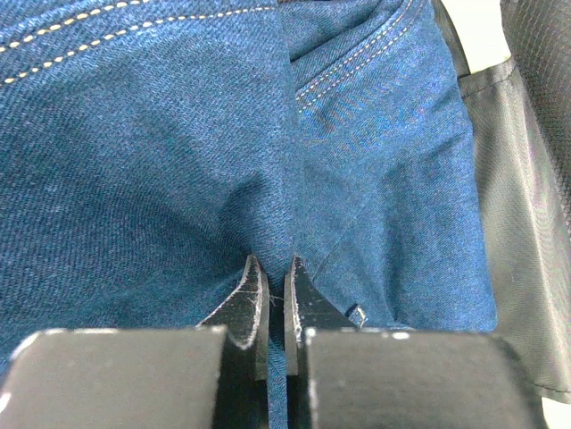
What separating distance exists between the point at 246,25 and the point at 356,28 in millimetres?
74

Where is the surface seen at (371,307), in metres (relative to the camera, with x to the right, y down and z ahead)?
(0.062, 0.066, 0.248)

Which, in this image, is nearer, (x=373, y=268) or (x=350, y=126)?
(x=350, y=126)

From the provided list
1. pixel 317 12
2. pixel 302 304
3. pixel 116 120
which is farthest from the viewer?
pixel 317 12

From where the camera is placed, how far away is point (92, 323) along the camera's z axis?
136 millimetres

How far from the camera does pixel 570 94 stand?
7.95 inches

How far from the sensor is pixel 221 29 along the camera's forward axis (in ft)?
0.39

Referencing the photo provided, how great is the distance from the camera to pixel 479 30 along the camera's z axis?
0.657 feet

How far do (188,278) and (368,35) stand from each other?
14.4cm

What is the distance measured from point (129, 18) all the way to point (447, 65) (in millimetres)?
163

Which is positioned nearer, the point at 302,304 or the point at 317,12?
the point at 302,304

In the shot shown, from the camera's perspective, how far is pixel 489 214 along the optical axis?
0.750ft

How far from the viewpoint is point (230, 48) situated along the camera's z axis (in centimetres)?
12.1

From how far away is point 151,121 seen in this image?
118mm

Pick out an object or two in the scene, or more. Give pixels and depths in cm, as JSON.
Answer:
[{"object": "dark blue jeans", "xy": [161, 161], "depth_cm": 12.5}]

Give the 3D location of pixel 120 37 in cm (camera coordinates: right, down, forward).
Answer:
(-5.0, -5.5, 10.7)

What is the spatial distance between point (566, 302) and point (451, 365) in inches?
10.63

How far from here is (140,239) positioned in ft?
0.44
